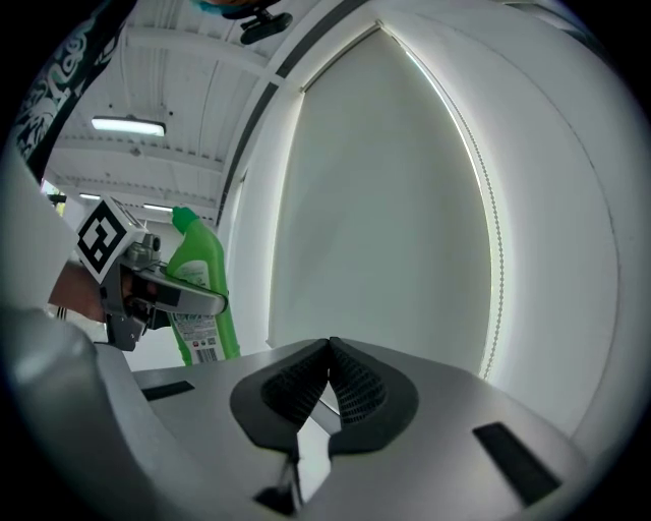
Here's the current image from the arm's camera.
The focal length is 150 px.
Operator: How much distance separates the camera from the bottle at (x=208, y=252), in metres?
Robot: 0.155 m
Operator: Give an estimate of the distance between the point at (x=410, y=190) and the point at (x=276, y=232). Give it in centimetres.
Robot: 62.2 cm
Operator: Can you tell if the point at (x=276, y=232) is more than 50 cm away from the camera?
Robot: yes
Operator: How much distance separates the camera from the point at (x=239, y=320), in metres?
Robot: 0.660 m
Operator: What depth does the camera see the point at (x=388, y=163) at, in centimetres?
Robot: 30.2 cm
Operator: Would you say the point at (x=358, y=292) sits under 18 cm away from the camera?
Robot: no
